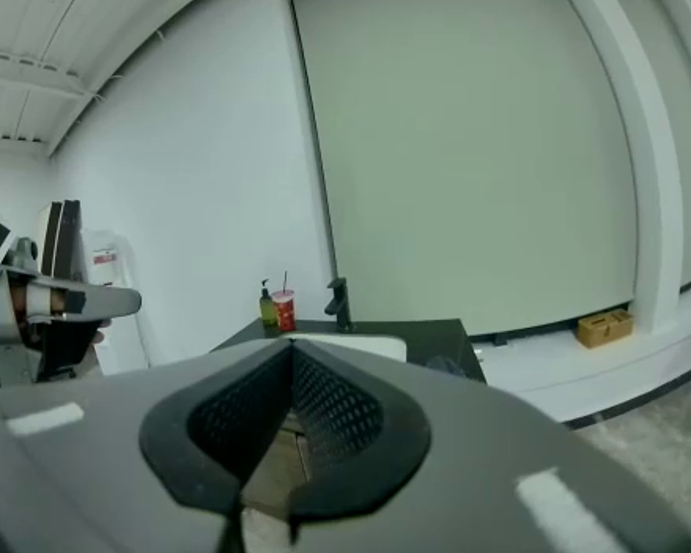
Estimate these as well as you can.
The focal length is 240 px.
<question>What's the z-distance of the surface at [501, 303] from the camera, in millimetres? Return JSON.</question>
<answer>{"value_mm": 982}</answer>
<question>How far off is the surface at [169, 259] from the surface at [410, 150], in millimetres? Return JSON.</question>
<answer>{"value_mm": 1438}</answer>
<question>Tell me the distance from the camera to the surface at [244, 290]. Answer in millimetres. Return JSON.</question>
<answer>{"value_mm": 1093}</answer>
